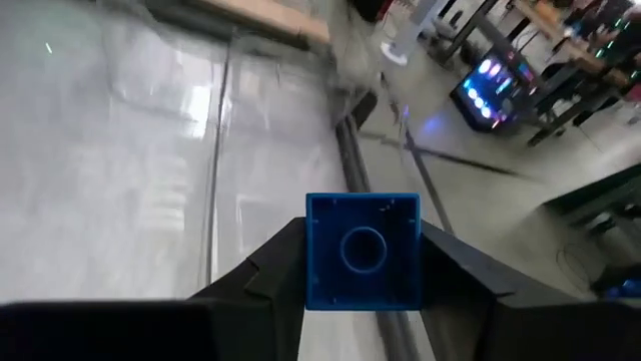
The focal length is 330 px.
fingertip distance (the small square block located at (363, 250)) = 1.8 cm
